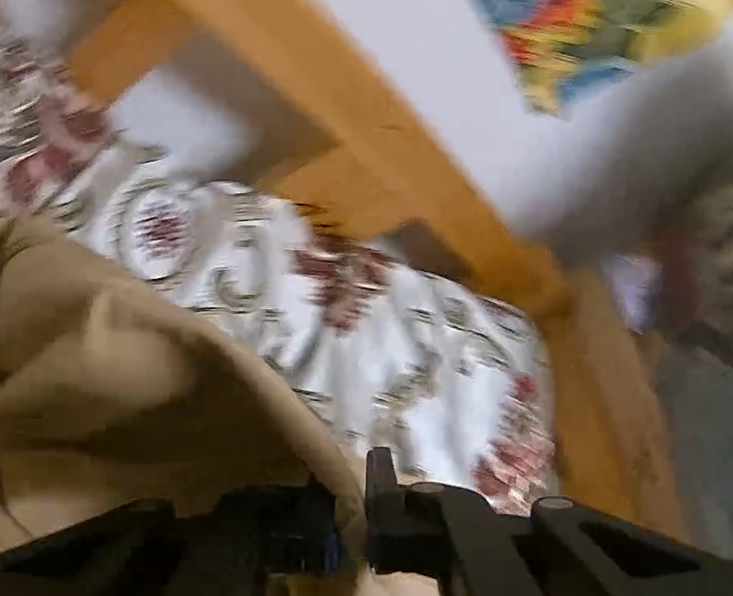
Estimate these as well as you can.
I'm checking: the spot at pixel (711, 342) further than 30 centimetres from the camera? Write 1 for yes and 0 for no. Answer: 1
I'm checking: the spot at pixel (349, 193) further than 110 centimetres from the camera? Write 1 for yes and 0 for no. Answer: 0
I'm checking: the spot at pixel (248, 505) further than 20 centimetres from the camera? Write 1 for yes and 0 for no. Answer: 0
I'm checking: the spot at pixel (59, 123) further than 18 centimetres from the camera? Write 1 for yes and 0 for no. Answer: 1
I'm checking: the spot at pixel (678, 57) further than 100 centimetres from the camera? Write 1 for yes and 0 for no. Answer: 0
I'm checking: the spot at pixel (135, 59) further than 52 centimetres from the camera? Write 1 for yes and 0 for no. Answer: 0
